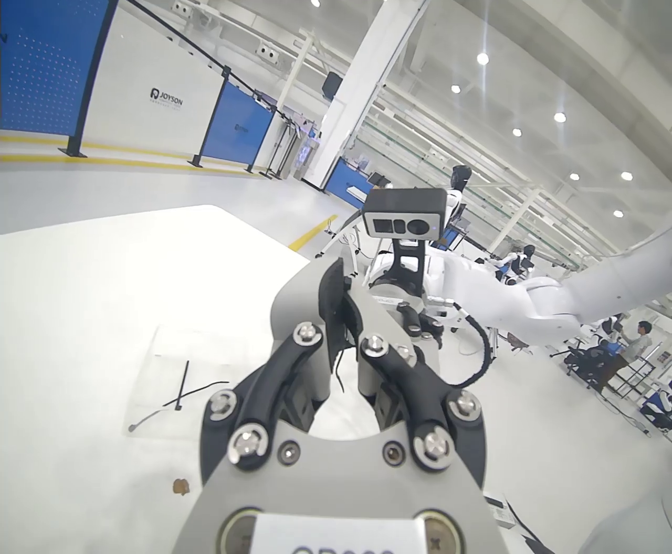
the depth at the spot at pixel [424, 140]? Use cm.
The depth is 520.8 cm.
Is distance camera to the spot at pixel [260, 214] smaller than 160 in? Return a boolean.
true
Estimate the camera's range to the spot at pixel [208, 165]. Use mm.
Its depth is about 3158 mm.
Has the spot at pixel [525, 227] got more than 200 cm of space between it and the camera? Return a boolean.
true
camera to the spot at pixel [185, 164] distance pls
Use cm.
Depth: 275.6 cm.
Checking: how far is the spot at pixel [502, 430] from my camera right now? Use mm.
Roughly 1735 mm from the viewpoint.
